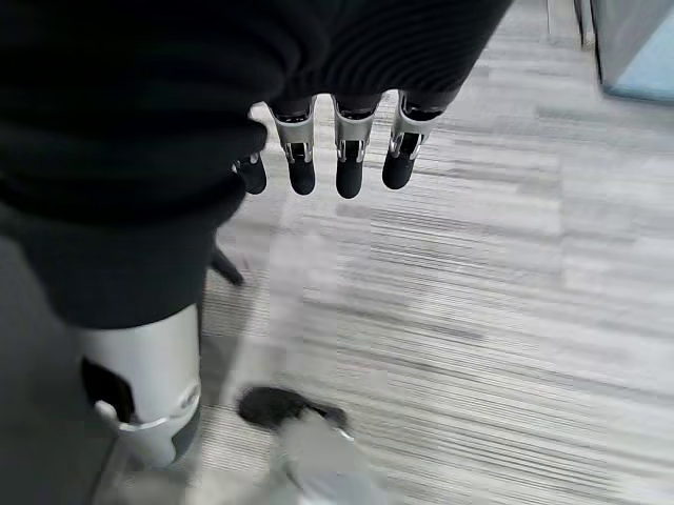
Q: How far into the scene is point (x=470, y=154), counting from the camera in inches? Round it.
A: 28
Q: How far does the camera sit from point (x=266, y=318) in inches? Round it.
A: 25
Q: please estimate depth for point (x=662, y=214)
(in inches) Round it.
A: 25
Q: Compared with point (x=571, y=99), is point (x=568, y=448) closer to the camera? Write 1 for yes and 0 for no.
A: 1
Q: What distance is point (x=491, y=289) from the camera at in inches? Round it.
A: 24
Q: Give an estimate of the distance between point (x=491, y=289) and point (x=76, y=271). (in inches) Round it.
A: 26
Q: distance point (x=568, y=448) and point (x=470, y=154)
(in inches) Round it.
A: 22
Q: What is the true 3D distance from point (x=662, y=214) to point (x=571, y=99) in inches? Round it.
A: 12
